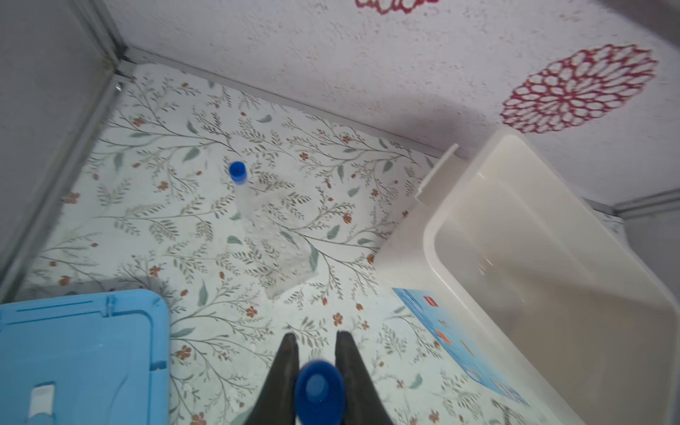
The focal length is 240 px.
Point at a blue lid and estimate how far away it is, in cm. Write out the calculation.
Location: (319, 384)
Edge pixels: (294, 392), (345, 392)
Size in the image = 345 − 294 = 51 px
Real size ≈ 1.4 cm
Distance from the camera = focal length × real size / size in the image = 240 × 1.4 / 51 = 6.6 cm
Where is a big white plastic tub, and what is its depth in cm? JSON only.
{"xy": [567, 313], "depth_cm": 39.1}
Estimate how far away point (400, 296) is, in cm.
37.3
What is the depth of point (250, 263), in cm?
35.2
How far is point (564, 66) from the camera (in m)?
0.344
